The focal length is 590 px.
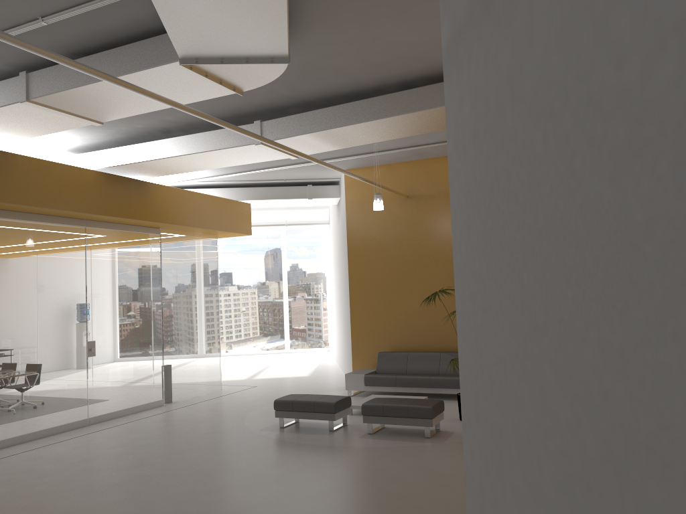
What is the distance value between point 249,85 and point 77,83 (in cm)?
173

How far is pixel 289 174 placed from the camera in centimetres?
1263

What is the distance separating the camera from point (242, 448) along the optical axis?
24.9 feet

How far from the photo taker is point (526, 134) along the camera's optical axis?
2.86m

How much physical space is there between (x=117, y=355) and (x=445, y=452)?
590cm

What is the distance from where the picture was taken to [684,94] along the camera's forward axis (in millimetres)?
1712

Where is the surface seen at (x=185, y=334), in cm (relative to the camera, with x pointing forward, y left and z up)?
(1159, 308, -152)

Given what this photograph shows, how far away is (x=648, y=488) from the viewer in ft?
6.45

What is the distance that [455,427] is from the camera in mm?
8237

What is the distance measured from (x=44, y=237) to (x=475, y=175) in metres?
7.45

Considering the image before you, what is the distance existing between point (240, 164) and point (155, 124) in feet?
4.59

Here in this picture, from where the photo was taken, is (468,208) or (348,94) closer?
(468,208)

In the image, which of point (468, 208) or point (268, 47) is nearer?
point (468, 208)

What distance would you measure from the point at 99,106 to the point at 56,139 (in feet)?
10.4

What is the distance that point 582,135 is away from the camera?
2.32 meters

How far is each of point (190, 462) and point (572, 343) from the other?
5682 mm

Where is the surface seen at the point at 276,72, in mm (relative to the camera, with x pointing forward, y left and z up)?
(5842, 655, 1815)

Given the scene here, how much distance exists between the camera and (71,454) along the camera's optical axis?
7602 millimetres

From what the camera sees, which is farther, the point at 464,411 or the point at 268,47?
the point at 268,47

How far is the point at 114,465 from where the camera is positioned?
7014 mm

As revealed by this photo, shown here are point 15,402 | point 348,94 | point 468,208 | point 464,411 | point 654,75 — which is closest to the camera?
point 654,75

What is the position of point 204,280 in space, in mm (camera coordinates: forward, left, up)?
(12233, 2849, -490)

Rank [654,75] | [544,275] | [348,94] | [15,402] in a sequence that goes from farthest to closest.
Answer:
1. [15,402]
2. [348,94]
3. [544,275]
4. [654,75]
